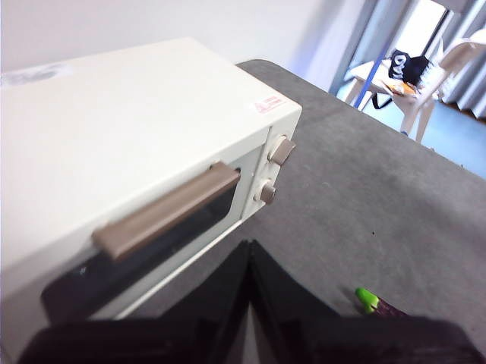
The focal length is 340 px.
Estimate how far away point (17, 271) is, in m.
0.214
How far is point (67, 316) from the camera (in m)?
0.292
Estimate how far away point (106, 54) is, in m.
0.402
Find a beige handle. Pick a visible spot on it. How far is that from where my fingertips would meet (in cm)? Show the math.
Where the fingertips would meet: pixel (251, 265), depth: about 12.3 cm
Beige handle: pixel (120, 238), depth: about 24.6 cm
Ahead = object depth - fingertip depth = 24.6 - 12.3 = 12.3 cm
Right of the fingertips: about -9.2 cm
Down from the fingertips: about 1.0 cm
Distance = sqrt(ahead^2 + right^2 + down^2) = sqrt(12.3^2 + (-9.2)^2 + 1.0^2) = 15.4 cm
